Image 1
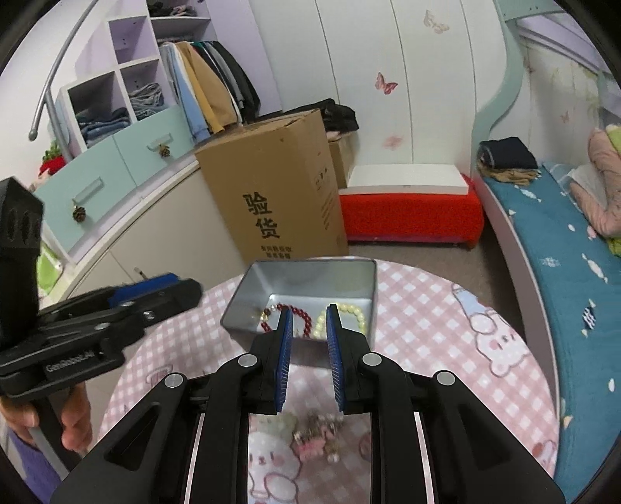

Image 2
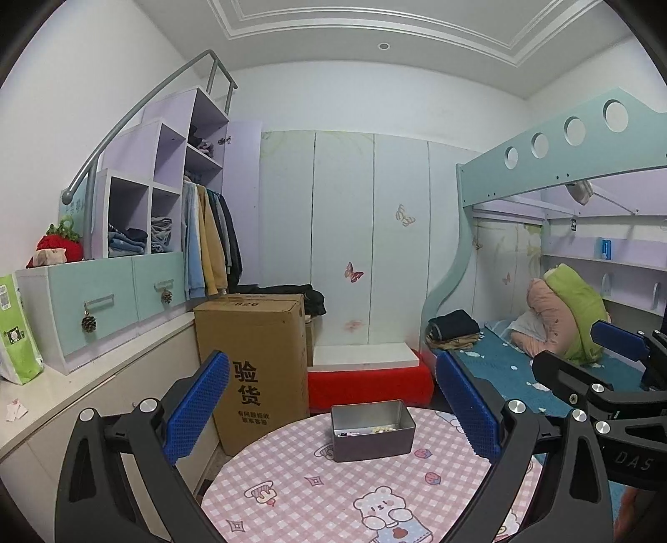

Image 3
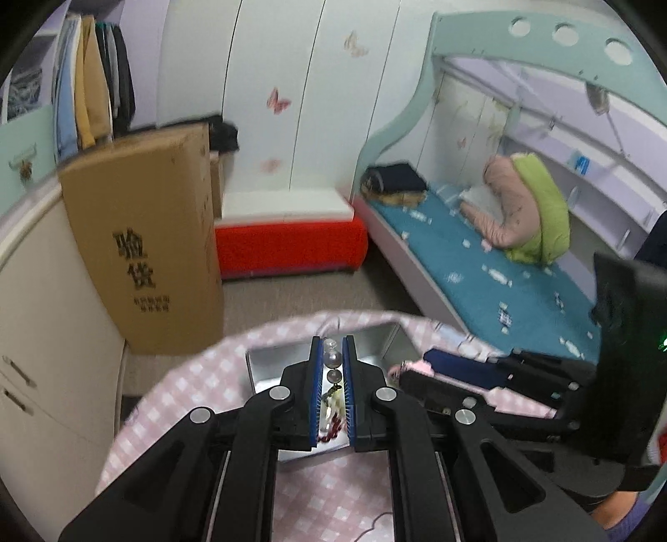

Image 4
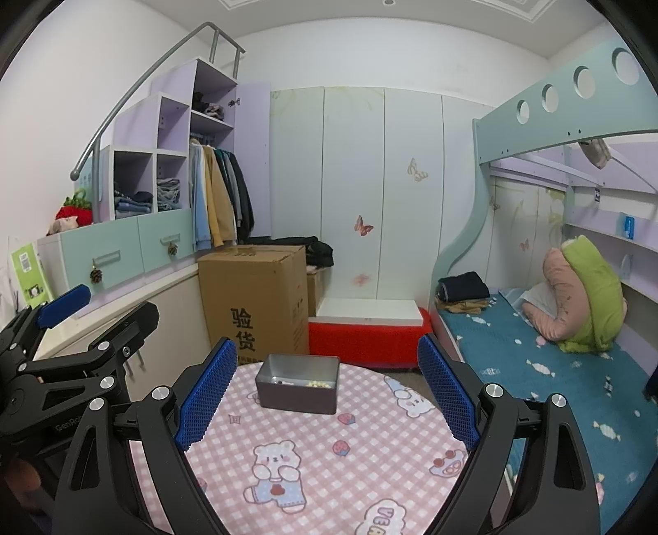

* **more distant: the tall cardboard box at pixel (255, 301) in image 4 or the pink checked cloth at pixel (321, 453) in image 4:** tall cardboard box
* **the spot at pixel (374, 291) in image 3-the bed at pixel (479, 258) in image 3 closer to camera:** bed at pixel (479, 258) in image 3
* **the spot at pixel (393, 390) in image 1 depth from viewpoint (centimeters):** 6
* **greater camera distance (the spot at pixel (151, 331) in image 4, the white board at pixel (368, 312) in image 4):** white board at pixel (368, 312) in image 4
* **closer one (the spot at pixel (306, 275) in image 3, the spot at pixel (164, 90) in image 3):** spot at pixel (164, 90) in image 3
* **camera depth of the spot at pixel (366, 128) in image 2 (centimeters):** 160
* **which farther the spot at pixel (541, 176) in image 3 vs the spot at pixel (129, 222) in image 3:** spot at pixel (541, 176) in image 3
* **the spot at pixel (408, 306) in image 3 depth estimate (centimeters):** 140
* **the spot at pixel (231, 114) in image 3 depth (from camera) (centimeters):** 102
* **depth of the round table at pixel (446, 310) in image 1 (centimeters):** 24
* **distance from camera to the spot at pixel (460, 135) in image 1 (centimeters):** 105
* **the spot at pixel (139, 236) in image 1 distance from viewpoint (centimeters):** 67
